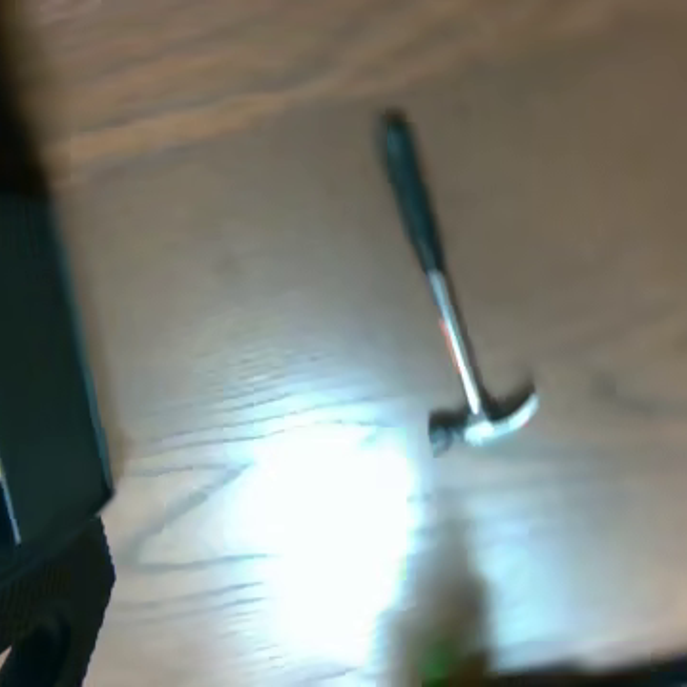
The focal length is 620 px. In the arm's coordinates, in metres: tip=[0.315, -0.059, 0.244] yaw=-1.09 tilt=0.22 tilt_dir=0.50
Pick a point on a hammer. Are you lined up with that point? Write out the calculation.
Hammer: at (447, 306)
Going straight down, the gripper lands at: (405, 309)
Offset right in the image ≈ 0.022 m
Offset up in the image ≈ 0.002 m
Image right, in the arm's axes = (cos(yaw), sin(yaw)) = (cos(-1.09), sin(-1.09)) = (0.462, -0.887)
Image up, in the arm's axes = (-sin(yaw), cos(yaw)) = (0.887, 0.462)
Move = offset right * image right + offset up * image up = 0.022 * (0.462, -0.887) + 0.002 * (0.887, 0.462) = (0.012, -0.019) m
Target = tip + move = (0.315, -0.059) + (0.012, -0.019) = (0.327, -0.078) m
Length of the move = sqrt(0.012^2 + (-0.019)^2) = 0.022 m
Lined up (within 0.02 m)? 0.022 >= 0.02, so no
